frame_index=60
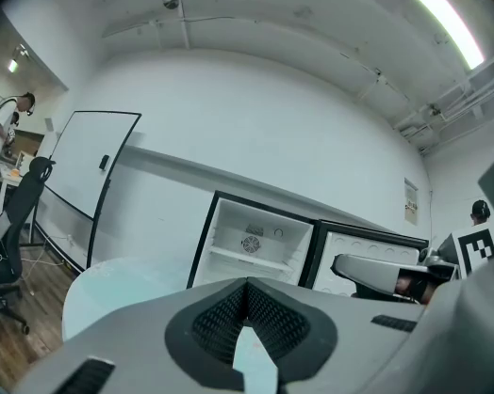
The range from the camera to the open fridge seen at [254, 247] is 68.3 centimetres.
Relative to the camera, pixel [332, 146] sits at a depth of 119.9 centimetres.
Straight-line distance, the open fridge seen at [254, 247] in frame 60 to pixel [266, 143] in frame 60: 83.8 centimetres.
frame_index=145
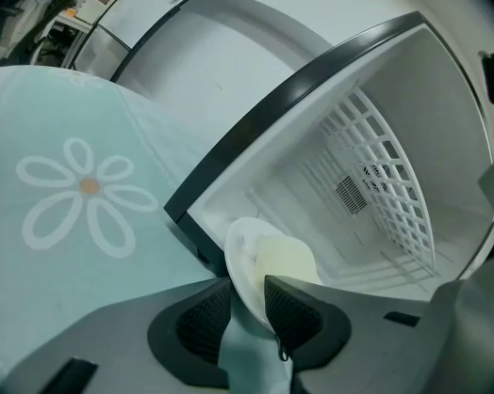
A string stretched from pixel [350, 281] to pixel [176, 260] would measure 39.6 centimetres.
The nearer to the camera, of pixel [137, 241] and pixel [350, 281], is pixel [137, 241].
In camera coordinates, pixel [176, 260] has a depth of 13.5 centimetres.
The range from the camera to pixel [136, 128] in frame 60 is 106.3 centimetres.
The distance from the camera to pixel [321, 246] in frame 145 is 31.8 centimetres.
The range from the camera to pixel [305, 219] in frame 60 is 52.0 centimetres.
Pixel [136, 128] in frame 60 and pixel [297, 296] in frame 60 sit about 160.7 centimetres from each other.
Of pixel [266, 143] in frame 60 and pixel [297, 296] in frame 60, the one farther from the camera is pixel [266, 143] in frame 60.
